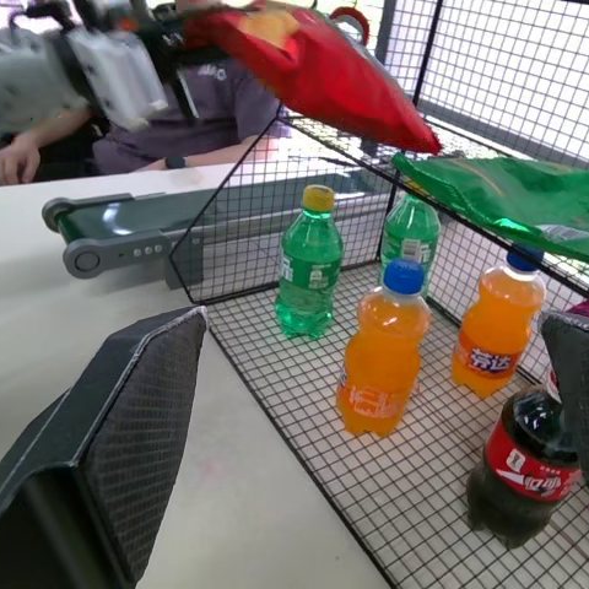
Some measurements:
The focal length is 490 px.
How far should the jaws open to grab the orange soda bottle seen at (x=382, y=362)? Answer: 52 mm.
I'd like the distance from the camera to the bag seen at (x=588, y=215). Answer: 296 mm.
